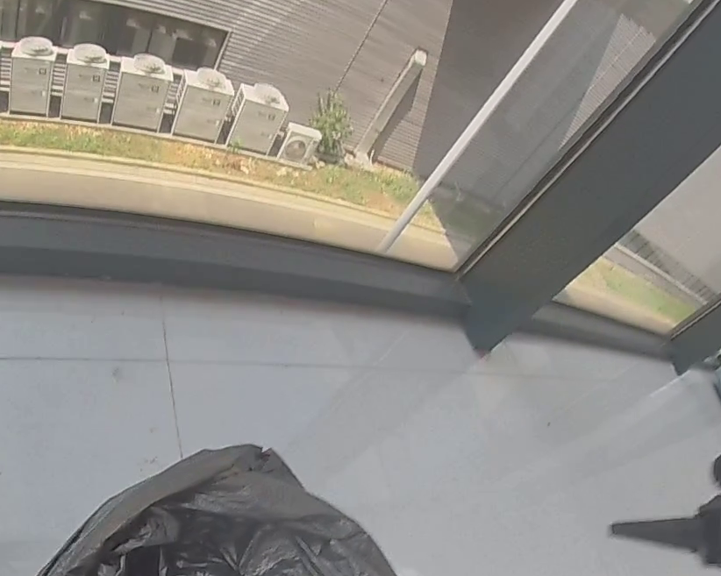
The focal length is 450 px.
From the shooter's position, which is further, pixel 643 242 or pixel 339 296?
pixel 643 242

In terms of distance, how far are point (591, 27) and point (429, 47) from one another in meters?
0.274

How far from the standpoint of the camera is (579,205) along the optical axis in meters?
0.823

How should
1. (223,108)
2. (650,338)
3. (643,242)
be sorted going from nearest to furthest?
1. (223,108)
2. (643,242)
3. (650,338)

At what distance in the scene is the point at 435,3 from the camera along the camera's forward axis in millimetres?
569

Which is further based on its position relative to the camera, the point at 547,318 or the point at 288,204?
the point at 547,318

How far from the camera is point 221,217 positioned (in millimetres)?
704

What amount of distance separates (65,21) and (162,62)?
0.398 feet

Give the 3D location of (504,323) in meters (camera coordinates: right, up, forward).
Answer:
(0.294, -0.064, 0.931)

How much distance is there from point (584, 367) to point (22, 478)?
1.349m

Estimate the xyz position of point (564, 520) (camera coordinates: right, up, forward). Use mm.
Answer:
(413, -425, 784)

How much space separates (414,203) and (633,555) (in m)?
0.894

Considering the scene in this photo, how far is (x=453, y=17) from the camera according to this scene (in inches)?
23.34

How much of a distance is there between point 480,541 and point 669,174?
670 mm

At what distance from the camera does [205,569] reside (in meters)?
0.223

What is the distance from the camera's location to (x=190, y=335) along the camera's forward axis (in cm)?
60.8

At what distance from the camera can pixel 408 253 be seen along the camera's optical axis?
3.029 ft

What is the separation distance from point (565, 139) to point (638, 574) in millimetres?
910

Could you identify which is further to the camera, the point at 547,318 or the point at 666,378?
the point at 666,378

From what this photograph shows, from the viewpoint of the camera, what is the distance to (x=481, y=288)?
3.202 ft

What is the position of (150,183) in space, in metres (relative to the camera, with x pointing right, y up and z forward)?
(-0.288, 0.158, 0.612)

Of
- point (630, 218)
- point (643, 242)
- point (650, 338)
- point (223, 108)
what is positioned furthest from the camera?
point (650, 338)

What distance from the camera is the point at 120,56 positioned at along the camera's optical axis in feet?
1.562
